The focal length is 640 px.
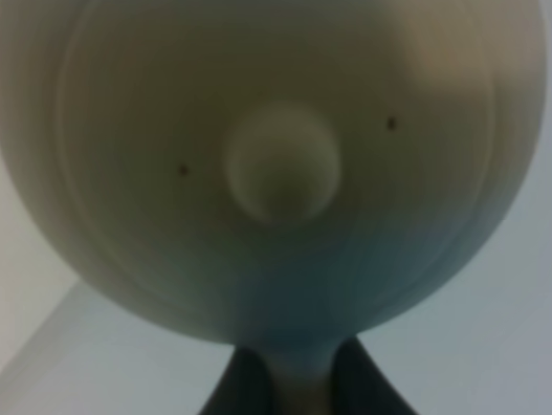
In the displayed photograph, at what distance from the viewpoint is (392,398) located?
95 mm

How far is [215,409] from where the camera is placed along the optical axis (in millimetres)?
92

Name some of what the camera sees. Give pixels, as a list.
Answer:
- brown teapot (270, 78)

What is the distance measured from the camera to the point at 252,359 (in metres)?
0.107

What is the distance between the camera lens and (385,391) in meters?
0.098

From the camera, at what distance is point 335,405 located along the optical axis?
0.341ft
